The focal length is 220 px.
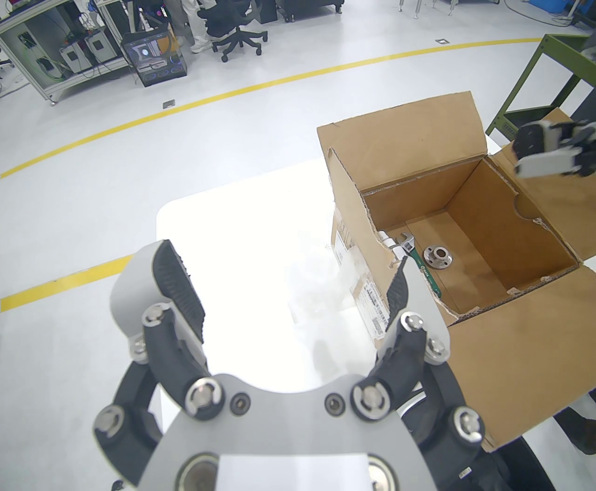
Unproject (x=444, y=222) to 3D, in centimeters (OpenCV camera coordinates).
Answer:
(36.5, -6.1, 51.1)

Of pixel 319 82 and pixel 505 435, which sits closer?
pixel 505 435

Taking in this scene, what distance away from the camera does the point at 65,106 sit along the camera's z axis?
2.218m

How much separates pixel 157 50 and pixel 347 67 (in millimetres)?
1850

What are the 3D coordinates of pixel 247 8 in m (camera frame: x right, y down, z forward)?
(-0.414, -2.424, 2.075)

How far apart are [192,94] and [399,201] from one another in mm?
2382

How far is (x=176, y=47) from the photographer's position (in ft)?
6.775

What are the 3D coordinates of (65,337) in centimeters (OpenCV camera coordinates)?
(-116.9, 46.9, 108.0)

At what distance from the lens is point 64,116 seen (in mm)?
2116

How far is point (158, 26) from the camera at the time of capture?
1953 millimetres

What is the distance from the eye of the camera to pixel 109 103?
2120 millimetres

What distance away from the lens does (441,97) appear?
1.235 feet

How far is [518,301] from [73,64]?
3752mm

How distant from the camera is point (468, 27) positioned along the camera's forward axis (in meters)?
2.380

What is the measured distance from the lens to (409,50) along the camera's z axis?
6.970 feet

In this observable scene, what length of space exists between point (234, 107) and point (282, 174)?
1.635 meters

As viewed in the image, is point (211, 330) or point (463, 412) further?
point (211, 330)

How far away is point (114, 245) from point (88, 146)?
47.18 inches

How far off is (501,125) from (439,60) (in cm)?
176.7

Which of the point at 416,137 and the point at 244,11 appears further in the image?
the point at 244,11

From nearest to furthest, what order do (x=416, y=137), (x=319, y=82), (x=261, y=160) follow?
(x=416, y=137)
(x=261, y=160)
(x=319, y=82)

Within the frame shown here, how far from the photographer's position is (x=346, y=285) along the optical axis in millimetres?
469

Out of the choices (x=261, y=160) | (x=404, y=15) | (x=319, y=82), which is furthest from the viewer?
(x=404, y=15)
